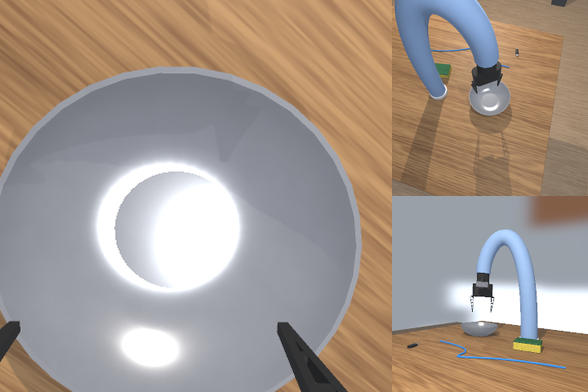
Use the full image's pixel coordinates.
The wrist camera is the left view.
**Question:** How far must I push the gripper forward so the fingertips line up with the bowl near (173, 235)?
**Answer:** about 0.115 m

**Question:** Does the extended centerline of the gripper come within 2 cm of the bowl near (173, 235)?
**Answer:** yes

